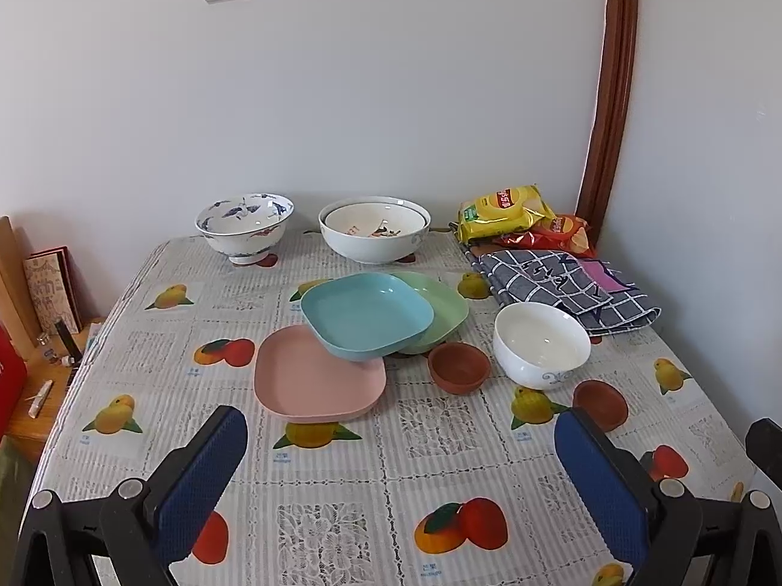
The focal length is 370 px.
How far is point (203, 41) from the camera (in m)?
0.486
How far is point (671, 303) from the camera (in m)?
0.607
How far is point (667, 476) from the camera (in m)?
0.306
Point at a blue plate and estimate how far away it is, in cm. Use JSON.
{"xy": [365, 310], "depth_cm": 46.5}
